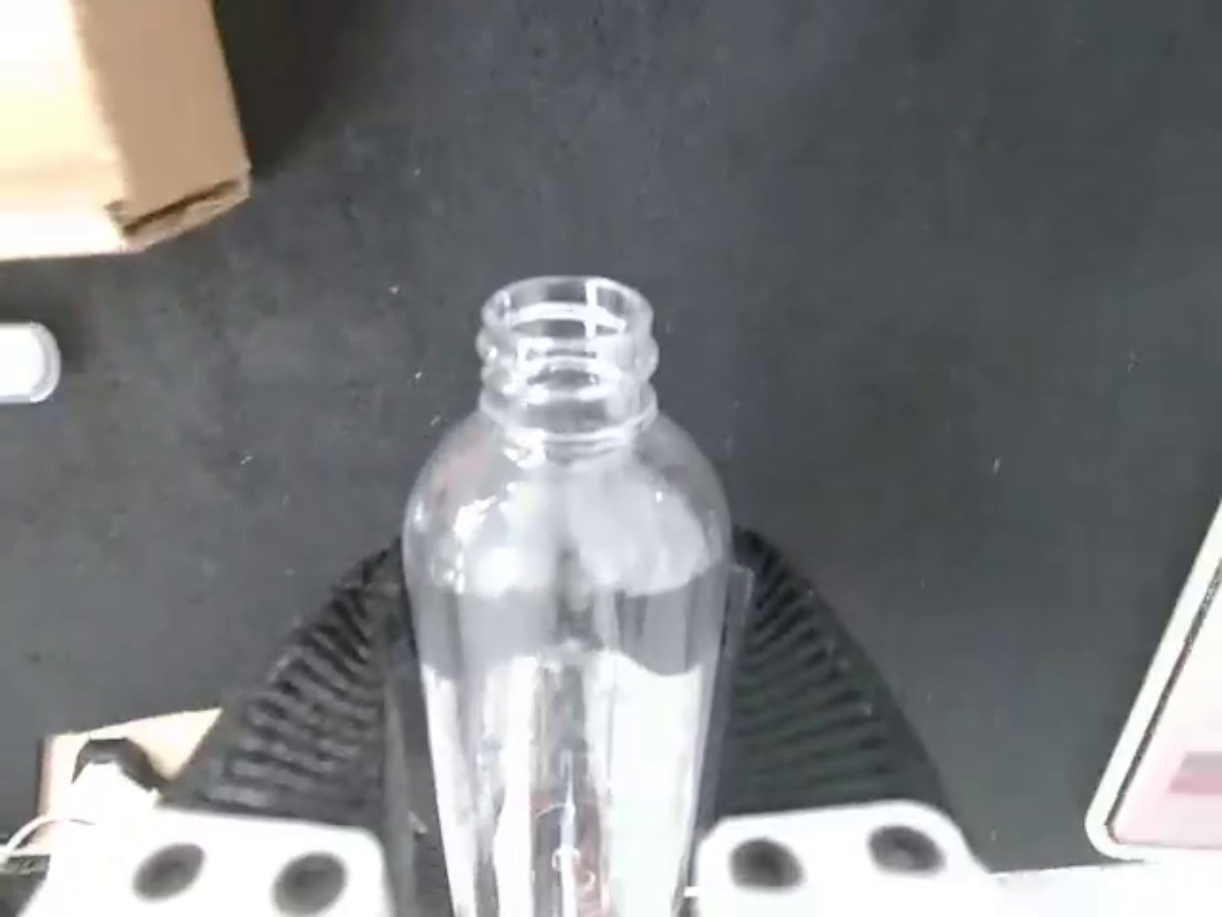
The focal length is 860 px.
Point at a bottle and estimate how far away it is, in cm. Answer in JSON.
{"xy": [566, 526], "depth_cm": 10.3}
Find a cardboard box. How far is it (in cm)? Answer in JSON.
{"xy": [121, 134], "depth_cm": 13.7}
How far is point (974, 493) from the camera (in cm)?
20.9
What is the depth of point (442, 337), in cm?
19.9
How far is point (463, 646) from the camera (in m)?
0.107
